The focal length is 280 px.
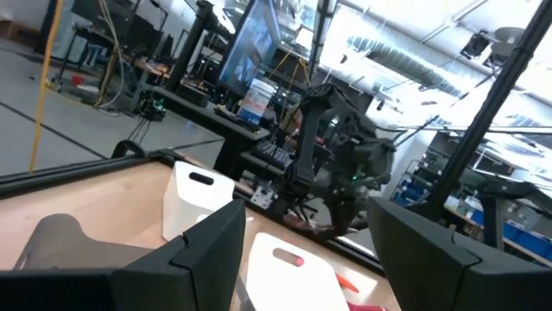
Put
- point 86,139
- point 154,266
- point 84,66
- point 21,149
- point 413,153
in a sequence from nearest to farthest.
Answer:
point 154,266
point 21,149
point 86,139
point 84,66
point 413,153

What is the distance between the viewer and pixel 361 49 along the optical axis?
14.993 ft

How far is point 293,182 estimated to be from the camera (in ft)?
2.465

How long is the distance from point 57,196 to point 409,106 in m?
5.451

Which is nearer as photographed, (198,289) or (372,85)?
(198,289)

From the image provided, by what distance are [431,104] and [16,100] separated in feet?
19.058

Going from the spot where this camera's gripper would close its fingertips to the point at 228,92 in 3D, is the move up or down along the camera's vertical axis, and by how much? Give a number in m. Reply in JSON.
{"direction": "up", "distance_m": 0.301}

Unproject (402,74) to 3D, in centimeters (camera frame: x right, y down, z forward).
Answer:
(213.9, -144.1, 478.5)

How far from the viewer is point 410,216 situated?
8.4 centimetres

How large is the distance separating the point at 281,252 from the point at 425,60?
4749 mm

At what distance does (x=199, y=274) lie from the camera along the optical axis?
0.208 feet

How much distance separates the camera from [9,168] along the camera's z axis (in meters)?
1.812

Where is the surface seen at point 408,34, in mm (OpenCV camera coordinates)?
(1964, -1860, 4179)

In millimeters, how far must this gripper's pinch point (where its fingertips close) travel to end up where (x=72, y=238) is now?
287

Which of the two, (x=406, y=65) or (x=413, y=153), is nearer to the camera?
(x=406, y=65)

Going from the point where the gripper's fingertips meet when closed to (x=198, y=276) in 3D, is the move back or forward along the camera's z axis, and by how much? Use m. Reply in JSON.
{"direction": "back", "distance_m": 0.047}

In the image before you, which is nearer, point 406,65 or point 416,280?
point 416,280

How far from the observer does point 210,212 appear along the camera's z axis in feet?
1.458

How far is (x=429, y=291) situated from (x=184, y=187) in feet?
1.544

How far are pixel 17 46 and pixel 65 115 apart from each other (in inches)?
101.40

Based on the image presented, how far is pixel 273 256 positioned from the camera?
17.51 inches

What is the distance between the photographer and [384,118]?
5197mm

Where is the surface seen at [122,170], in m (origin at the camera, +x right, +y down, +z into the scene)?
(-0.342, 0.027, 0.612)

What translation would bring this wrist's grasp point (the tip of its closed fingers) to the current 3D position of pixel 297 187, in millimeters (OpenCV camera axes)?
(44, 61, 651)

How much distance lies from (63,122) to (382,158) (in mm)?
3527

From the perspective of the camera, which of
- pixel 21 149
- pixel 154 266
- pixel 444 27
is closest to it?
pixel 154 266

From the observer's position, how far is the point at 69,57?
13.464ft
